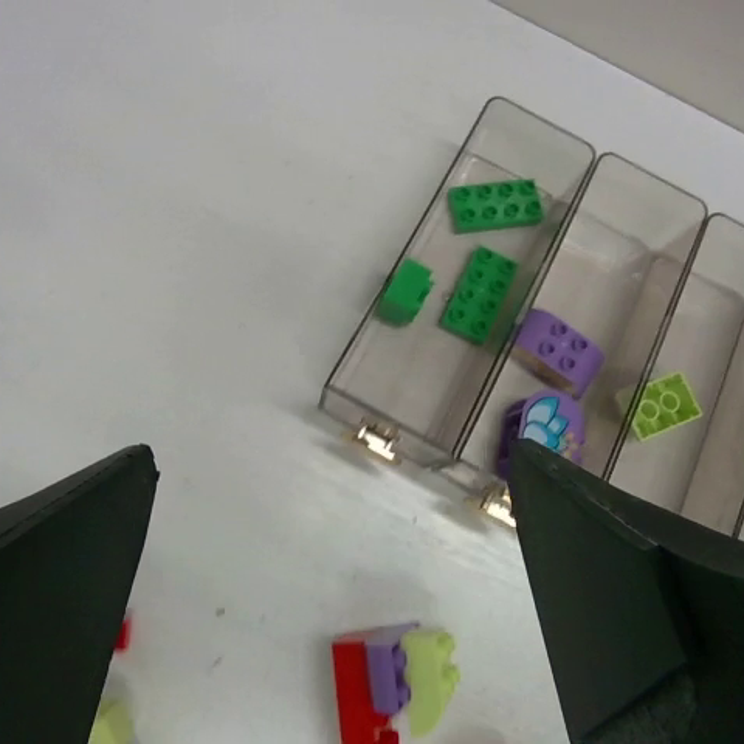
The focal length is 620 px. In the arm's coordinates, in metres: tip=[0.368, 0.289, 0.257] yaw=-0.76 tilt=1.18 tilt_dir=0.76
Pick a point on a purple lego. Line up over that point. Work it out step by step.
Purple lego: at (560, 355)
Spot straight below the gripper: (301, 522)
Offset right in the image ≈ 0.161 m
Offset up in the image ≈ 0.099 m
Image right, in the arm's axes = (cos(yaw), sin(yaw)) = (cos(-0.76), sin(-0.76)) = (0.725, -0.689)
Image up, in the arm's axes = (-sin(yaw), cos(yaw)) = (0.689, 0.725)
Move = offset right × image right + offset up × image up = 0.161 × (0.725, -0.689) + 0.099 × (0.689, 0.725) = (0.185, -0.039) m
New position = tip + move = (0.368, 0.289) + (0.185, -0.039) = (0.553, 0.250) m
Length of the move = √(0.185² + (-0.039)²) = 0.189 m
Lined up already (within 0.02 m)? 0.189 ≥ 0.02, so no
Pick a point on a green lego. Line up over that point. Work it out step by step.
Green lego: at (475, 306)
Spot straight below the gripper: (301, 522)
Offset right in the image ≈ 0.111 m
Offset up in the image ≈ 0.136 m
Image right, in the arm's axes = (cos(yaw), sin(yaw)) = (cos(-0.76), sin(-0.76)) = (0.725, -0.689)
Image up, in the arm's axes = (-sin(yaw), cos(yaw)) = (0.689, 0.725)
Move = offset right × image right + offset up × image up = 0.111 × (0.725, -0.689) + 0.136 × (0.689, 0.725) = (0.174, 0.022) m
New position = tip + move = (0.368, 0.289) + (0.174, 0.022) = (0.542, 0.311) m
Length of the move = √(0.174² + 0.022²) = 0.175 m
Lined up already (within 0.02 m)? 0.175 ≥ 0.02, so no
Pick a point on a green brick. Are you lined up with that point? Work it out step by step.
Green brick: at (498, 205)
Spot straight below the gripper: (301, 522)
Offset right in the image ≈ 0.130 m
Offset up in the image ≈ 0.208 m
Image right, in the arm's axes = (cos(yaw), sin(yaw)) = (cos(-0.76), sin(-0.76)) = (0.725, -0.689)
Image up, in the arm's axes = (-sin(yaw), cos(yaw)) = (0.689, 0.725)
Move = offset right × image right + offset up × image up = 0.130 × (0.725, -0.689) + 0.208 × (0.689, 0.725) = (0.238, 0.061) m
New position = tip + move = (0.368, 0.289) + (0.238, 0.061) = (0.606, 0.350) m
Length of the move = √(0.238² + 0.061²) = 0.246 m
Lined up (within 0.02 m)? 0.246 ≥ 0.02, so no
